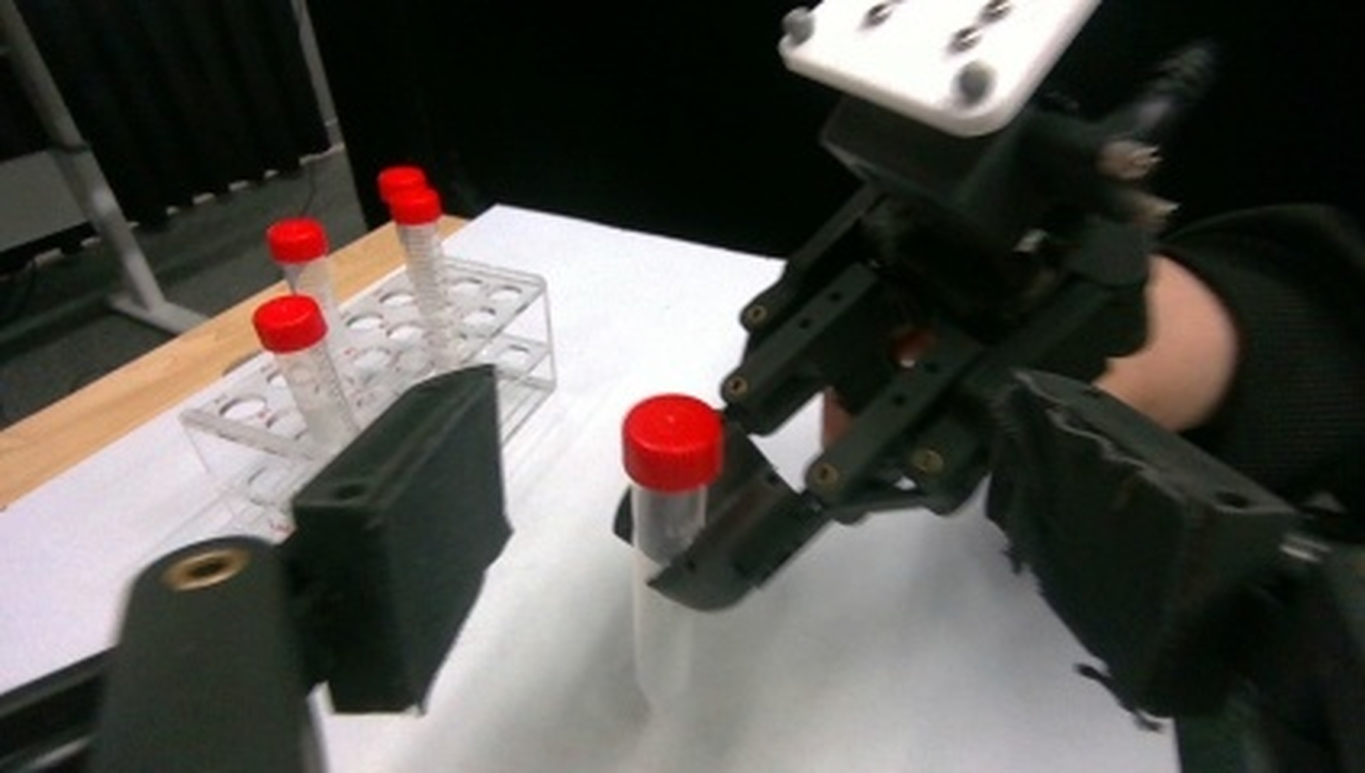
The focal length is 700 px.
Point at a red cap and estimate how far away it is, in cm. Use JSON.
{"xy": [671, 429], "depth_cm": 14.7}
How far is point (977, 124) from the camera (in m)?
0.12
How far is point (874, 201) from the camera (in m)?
0.18
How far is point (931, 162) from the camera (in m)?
0.14
